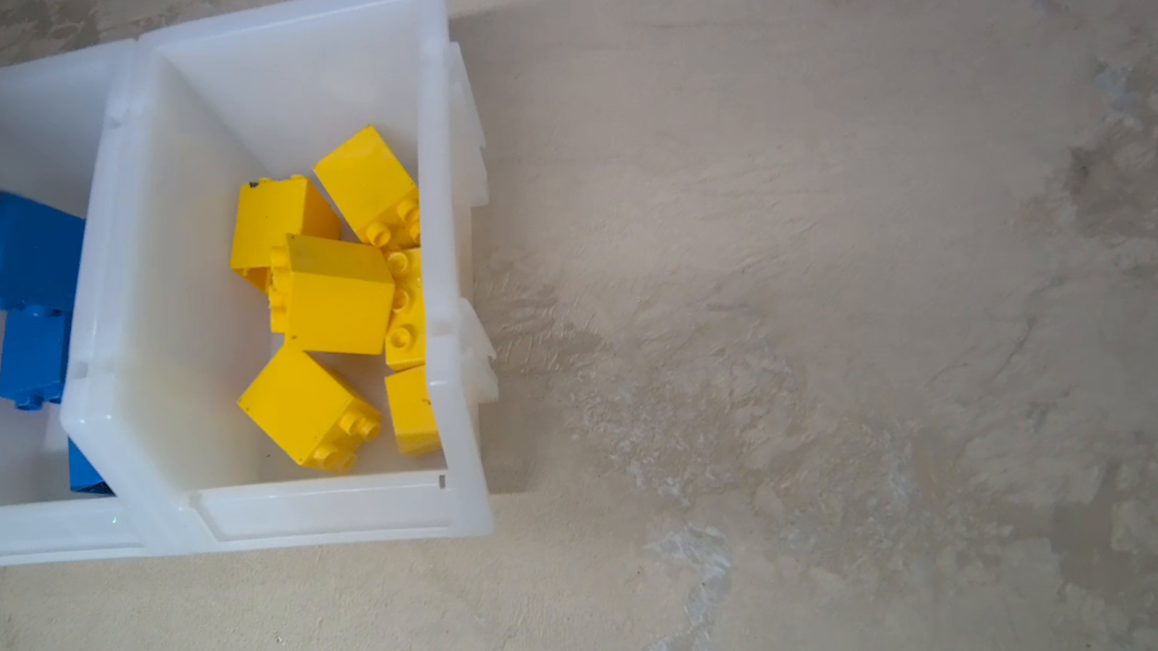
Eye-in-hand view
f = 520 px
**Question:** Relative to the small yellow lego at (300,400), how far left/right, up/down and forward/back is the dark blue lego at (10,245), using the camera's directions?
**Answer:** 11.5 cm to the left, 5.7 cm up, 0.1 cm forward.

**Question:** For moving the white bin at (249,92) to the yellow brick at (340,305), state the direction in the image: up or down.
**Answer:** Down.

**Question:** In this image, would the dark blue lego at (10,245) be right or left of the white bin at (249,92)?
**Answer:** Left.

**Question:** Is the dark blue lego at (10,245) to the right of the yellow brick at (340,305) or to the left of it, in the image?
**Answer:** Left.

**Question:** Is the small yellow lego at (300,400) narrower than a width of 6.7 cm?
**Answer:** Yes.

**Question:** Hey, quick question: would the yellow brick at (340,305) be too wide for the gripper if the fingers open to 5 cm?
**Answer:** No.

